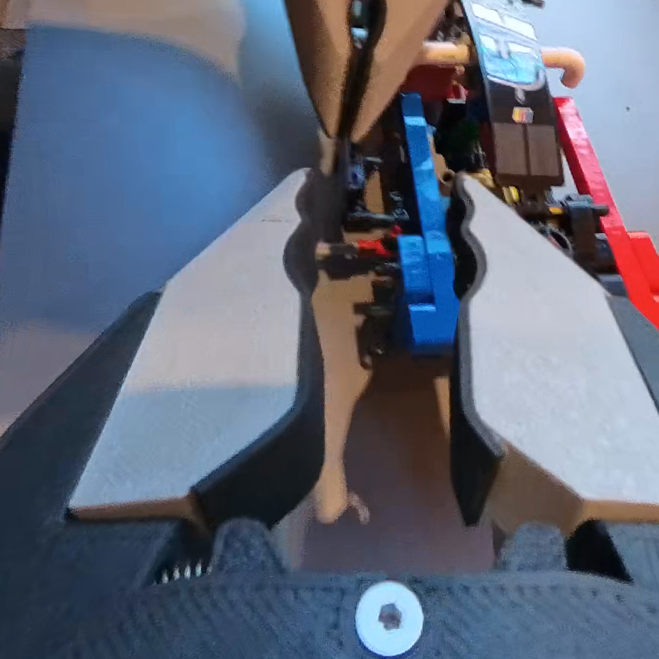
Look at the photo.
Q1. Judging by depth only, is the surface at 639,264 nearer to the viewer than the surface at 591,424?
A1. No

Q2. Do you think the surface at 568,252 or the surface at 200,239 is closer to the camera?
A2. The surface at 568,252

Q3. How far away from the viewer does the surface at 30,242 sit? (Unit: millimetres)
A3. 217mm

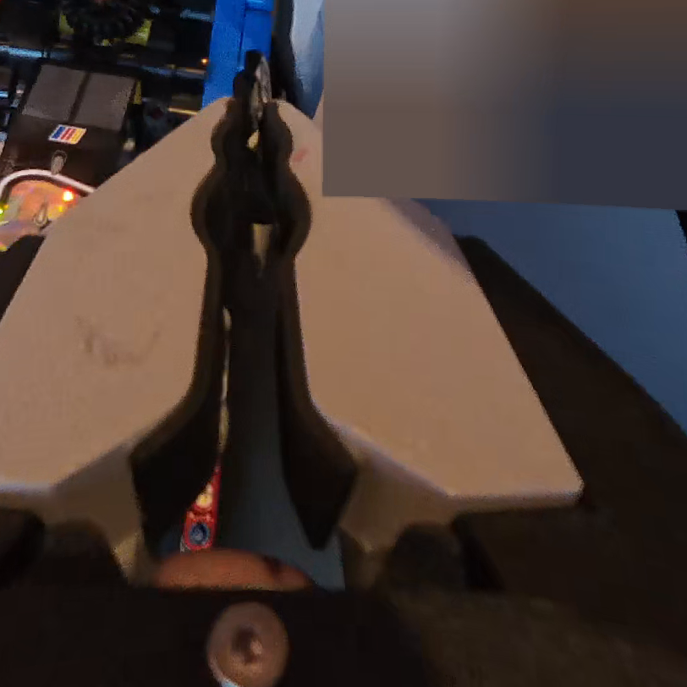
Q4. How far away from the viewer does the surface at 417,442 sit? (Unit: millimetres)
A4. 74mm

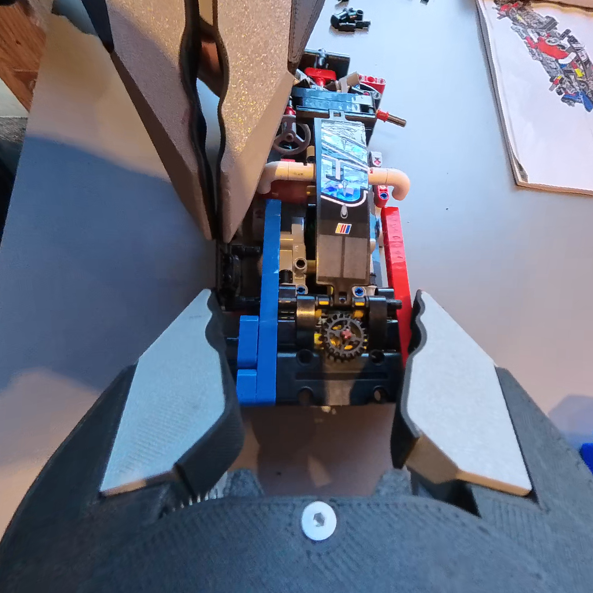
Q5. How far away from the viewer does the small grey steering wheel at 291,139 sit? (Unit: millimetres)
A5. 156mm

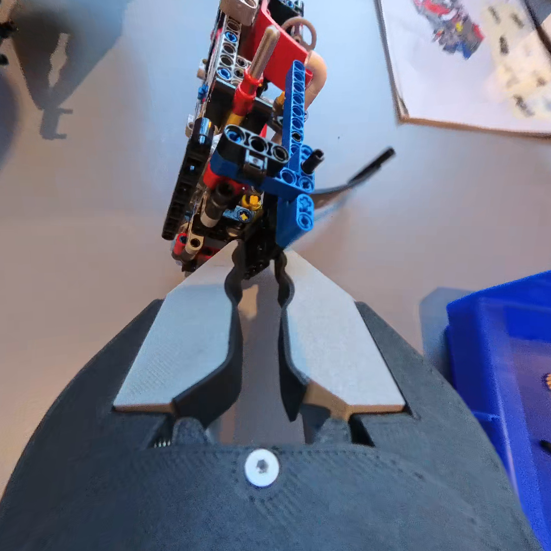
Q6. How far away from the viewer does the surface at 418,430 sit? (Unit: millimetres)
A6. 61mm

